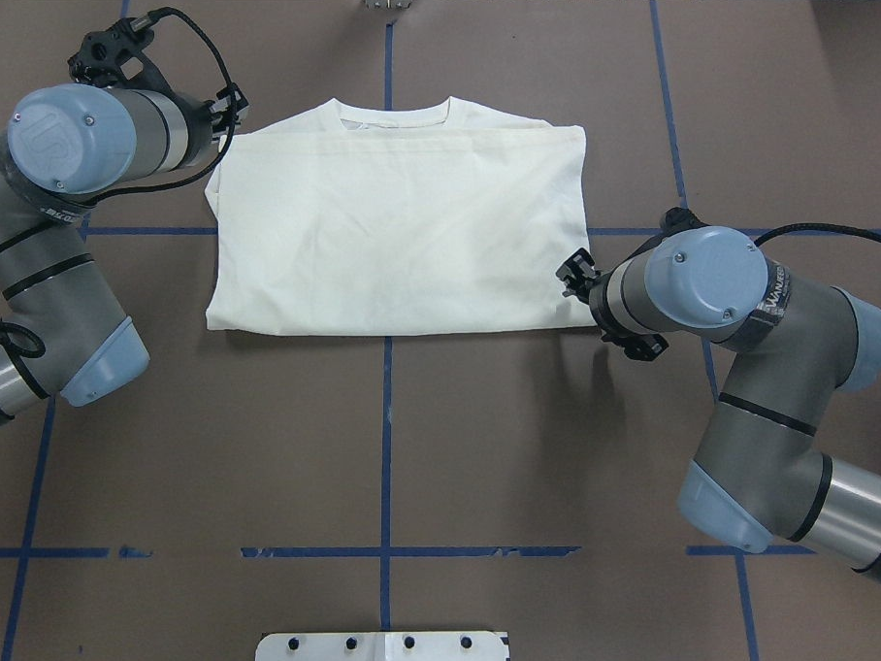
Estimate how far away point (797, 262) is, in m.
0.893
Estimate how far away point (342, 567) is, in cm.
75.3
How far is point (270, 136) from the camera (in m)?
0.937
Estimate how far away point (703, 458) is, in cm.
55.7
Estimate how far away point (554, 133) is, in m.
0.941
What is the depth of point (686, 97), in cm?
98.1
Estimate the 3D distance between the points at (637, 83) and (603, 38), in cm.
9.6
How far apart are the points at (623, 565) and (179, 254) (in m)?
0.660
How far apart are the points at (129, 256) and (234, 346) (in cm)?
19.2
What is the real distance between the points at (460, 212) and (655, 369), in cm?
31.8
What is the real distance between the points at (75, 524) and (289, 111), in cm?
60.3
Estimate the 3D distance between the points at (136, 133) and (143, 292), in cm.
37.8
